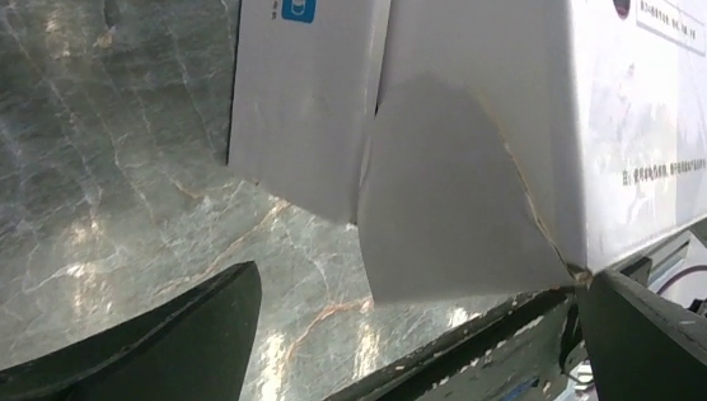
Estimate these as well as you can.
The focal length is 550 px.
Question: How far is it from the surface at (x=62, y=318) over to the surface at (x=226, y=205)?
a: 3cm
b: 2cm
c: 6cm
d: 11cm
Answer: c

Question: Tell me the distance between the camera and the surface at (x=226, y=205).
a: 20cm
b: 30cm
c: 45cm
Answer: a

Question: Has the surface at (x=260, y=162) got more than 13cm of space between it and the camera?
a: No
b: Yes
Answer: b

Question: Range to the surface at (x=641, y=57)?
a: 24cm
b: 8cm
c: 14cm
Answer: c

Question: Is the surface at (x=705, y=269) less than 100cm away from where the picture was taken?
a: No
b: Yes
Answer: b

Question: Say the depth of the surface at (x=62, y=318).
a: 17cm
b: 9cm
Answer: a

